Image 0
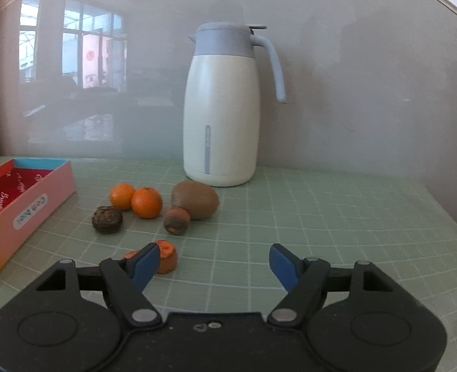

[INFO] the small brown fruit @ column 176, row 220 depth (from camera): 267 mm
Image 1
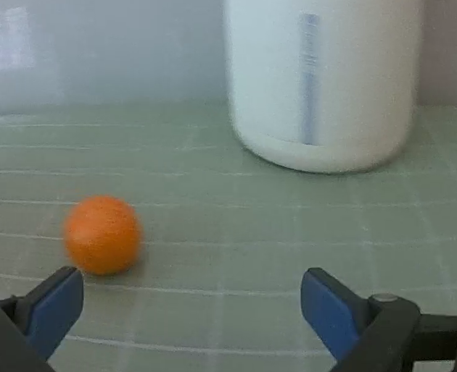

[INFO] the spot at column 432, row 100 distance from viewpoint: 384 mm
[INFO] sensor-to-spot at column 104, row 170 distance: 312 mm
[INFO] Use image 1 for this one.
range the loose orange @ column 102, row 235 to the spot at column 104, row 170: 112 mm
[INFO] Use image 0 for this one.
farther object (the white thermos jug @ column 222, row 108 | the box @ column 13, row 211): The white thermos jug
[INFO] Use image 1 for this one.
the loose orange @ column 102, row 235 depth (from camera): 209 mm
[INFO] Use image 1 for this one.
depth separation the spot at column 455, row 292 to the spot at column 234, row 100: 113 mm
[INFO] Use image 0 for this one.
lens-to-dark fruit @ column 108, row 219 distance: 260 mm
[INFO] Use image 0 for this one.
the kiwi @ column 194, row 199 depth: 289 mm
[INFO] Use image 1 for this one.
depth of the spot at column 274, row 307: 204 mm
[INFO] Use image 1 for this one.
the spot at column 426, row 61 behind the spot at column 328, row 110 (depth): 107 mm
